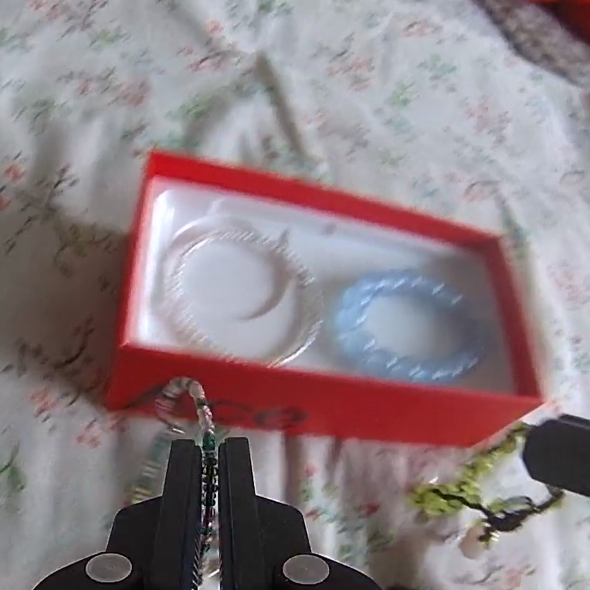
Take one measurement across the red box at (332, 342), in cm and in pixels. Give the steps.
Real size ~ 10.6 cm
Edges: (319, 433), (355, 196)
Apparent size = sqrt((355 - 319)**2 + (433 - 196)**2) = 240 px
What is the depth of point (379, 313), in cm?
24.0
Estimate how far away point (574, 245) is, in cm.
38.9
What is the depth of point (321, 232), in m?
0.254
